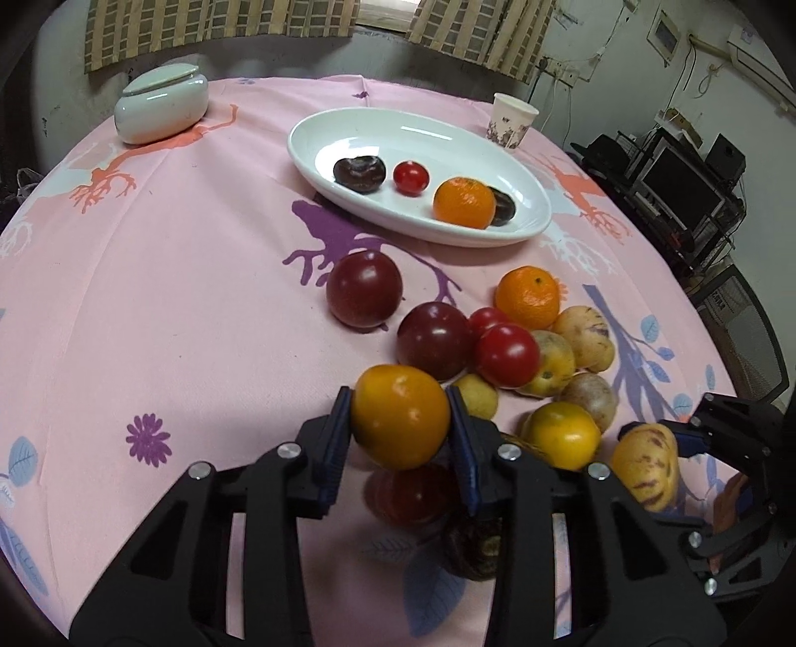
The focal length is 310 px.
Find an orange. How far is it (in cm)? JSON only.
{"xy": [399, 405], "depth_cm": 9.7}
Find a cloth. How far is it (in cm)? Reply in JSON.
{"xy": [169, 331], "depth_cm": 13.0}
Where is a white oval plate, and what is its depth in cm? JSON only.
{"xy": [330, 136], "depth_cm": 26.9}
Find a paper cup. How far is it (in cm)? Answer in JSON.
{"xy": [512, 115], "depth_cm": 34.6}
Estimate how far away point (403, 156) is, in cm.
29.4
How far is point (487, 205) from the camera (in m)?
0.204
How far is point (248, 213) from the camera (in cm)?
19.2
